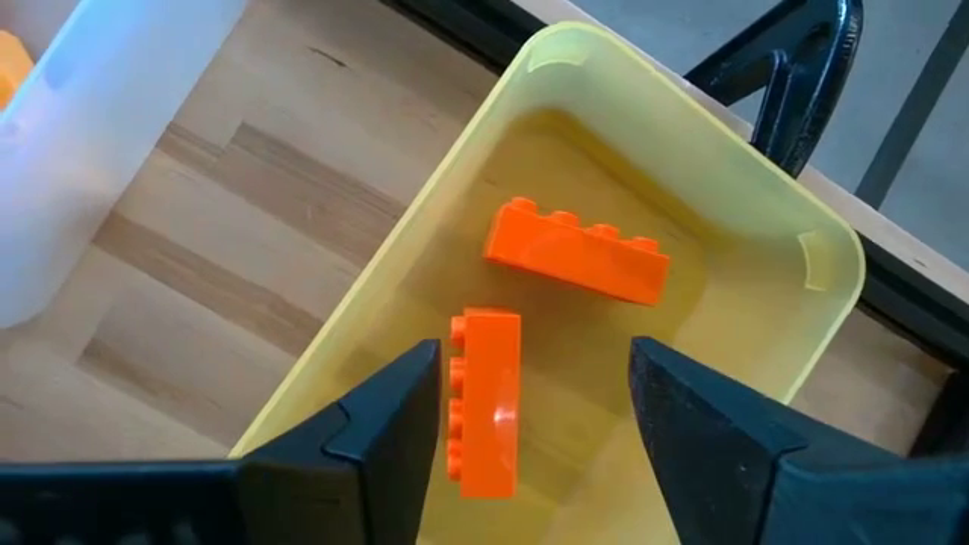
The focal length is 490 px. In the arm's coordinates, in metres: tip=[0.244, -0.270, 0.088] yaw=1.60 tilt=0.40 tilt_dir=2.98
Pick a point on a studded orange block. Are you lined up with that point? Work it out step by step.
Studded orange block: pixel (486, 330)
Where the gripper would land: (510, 334)
Gap right in the image ≈ -0.008 m
Gap up in the image ≈ 0.001 m
Image right, in the arm's axes = (cos(yaw), sin(yaw)) = (cos(1.60), sin(1.60)) = (-0.029, 1.000)
Image up, in the arm's axes = (-sin(yaw), cos(yaw)) = (-1.000, -0.029)
Move = gap right · image right + gap up · image up = -0.008 · (-0.029, 1.000) + 0.001 · (-1.000, -0.029) = (-0.001, -0.008) m
Target = tip + move = (0.244, -0.270) + (-0.001, -0.008) = (0.243, -0.278) m
Length of the move = √((-0.001)² + (-0.008)²) = 0.008 m
Lined up (within 0.02 m)? 0.008 < 0.02, so yes
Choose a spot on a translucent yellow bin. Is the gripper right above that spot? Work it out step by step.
Translucent yellow bin: pixel (591, 138)
Where the gripper would land: (510, 334)
Gap right in the image ≈ 0.035 m
Gap up in the image ≈ 0.077 m
Image right, in the arm's axes = (cos(yaw), sin(yaw)) = (cos(1.60), sin(1.60)) = (-0.029, 1.000)
Image up, in the arm's axes = (-sin(yaw), cos(yaw)) = (-1.000, -0.029)
Move = gap right · image right + gap up · image up = 0.035 · (-0.029, 1.000) + 0.077 · (-1.000, -0.029) = (-0.078, 0.033) m
Target = tip + move = (0.244, -0.270) + (-0.078, 0.033) = (0.166, -0.237) m
Length of the move = √((-0.078)² + 0.033²) = 0.085 m
Lined up (within 0.02 m)? 0.085 ≥ 0.02, so no
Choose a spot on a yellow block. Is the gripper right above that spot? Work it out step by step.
Yellow block: pixel (15, 59)
Where the gripper would land: (510, 334)
Gap right in the image ≈ -0.179 m
Gap up in the image ≈ 0.097 m
Image right, in the arm's axes = (cos(yaw), sin(yaw)) = (cos(1.60), sin(1.60)) = (-0.029, 1.000)
Image up, in the arm's axes = (-sin(yaw), cos(yaw)) = (-1.000, -0.029)
Move = gap right · image right + gap up · image up = -0.179 · (-0.029, 1.000) + 0.097 · (-1.000, -0.029) = (-0.092, -0.182) m
Target = tip + move = (0.244, -0.270) + (-0.092, -0.182) = (0.152, -0.452) m
Length of the move = √((-0.092)² + (-0.182)²) = 0.204 m
Lined up (within 0.02 m)? 0.204 ≥ 0.02, so no
